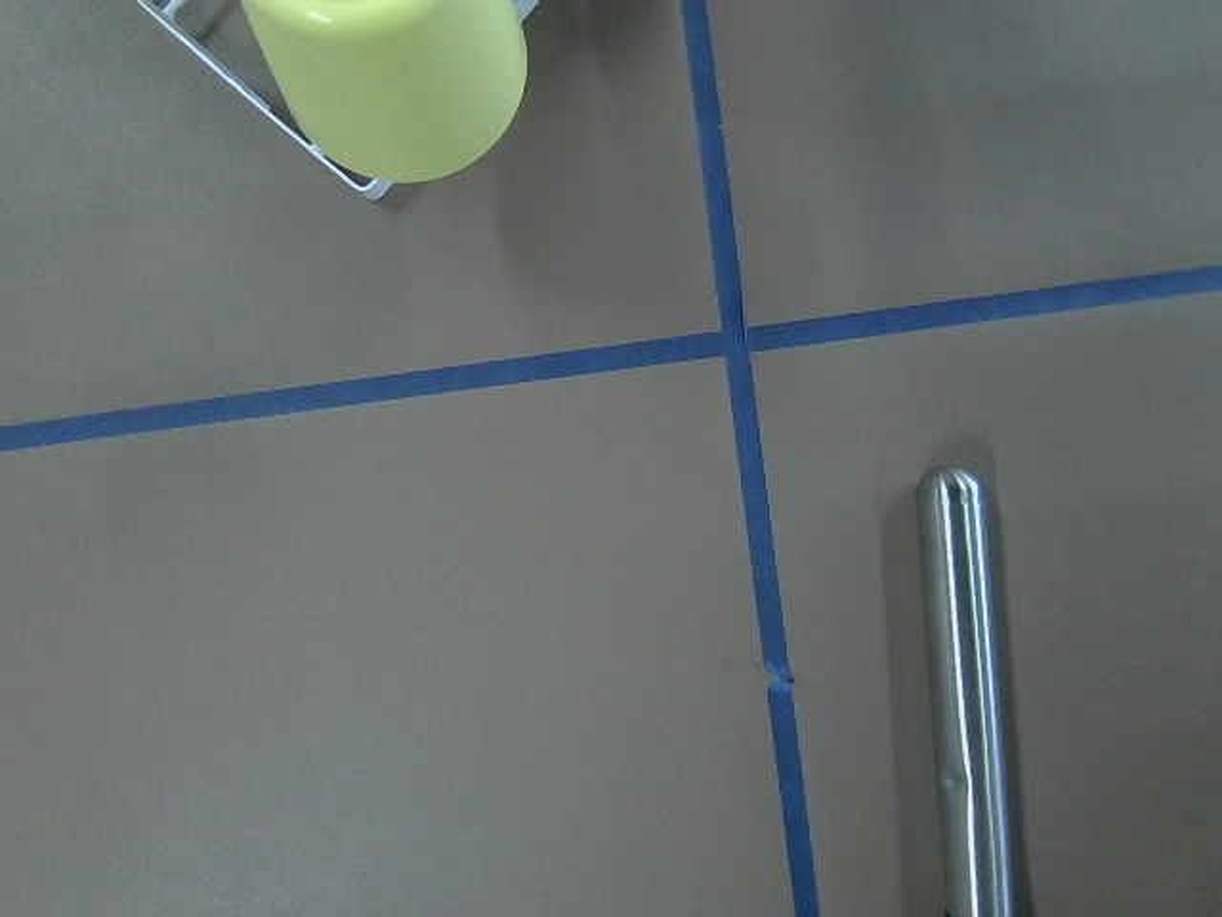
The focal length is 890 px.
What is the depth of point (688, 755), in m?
0.36
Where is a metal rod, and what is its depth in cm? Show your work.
Position in the image: (974, 803)
Endpoints: (934, 696), (999, 691)
Apparent size = √((999 − 934)² + (696 − 691)²) = 65 px
True size ≈ 2.4 cm
Distance from the camera = focal length × true size / apparent size = 890 × 2.4 / 65 = 32.9 cm
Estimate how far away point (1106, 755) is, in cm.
35.3
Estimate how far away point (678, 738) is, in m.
0.36
